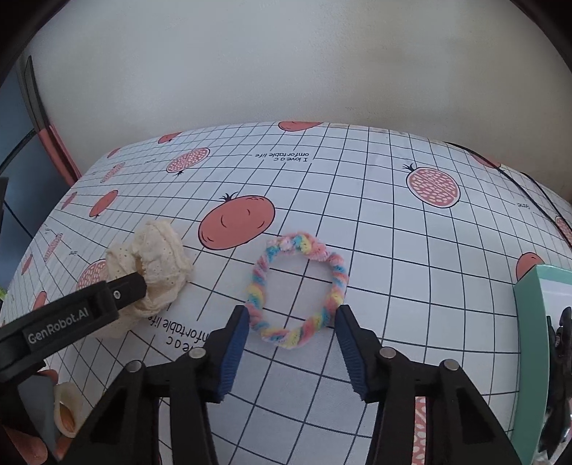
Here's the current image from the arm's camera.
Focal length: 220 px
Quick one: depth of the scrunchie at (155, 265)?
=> 0.137 m
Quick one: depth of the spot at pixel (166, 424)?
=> 0.085 m
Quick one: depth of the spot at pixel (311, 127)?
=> 0.298 m
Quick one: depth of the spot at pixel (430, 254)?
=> 0.141 m
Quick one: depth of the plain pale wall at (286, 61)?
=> 0.313 m
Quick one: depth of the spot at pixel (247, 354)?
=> 0.116 m
